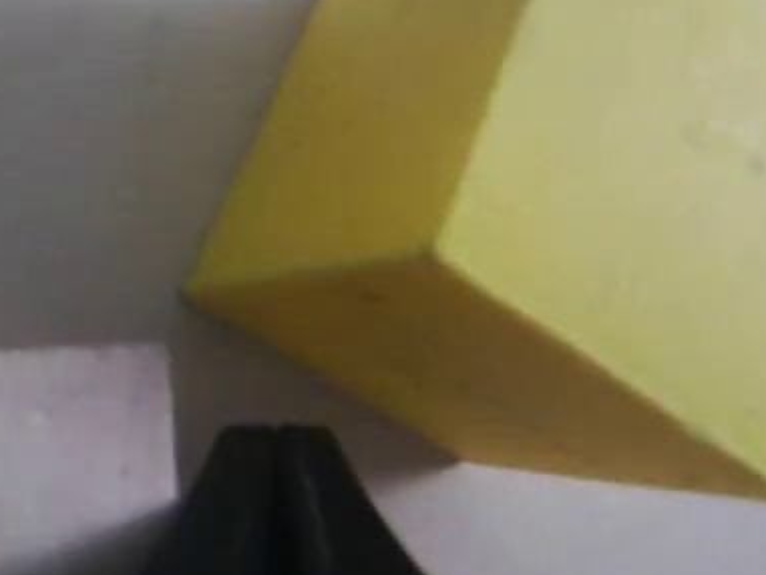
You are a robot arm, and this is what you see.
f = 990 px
the yellow cube at pixel (543, 206) less than 2.1 cm from the end effector fingertips
(A) Yes
(B) No
B
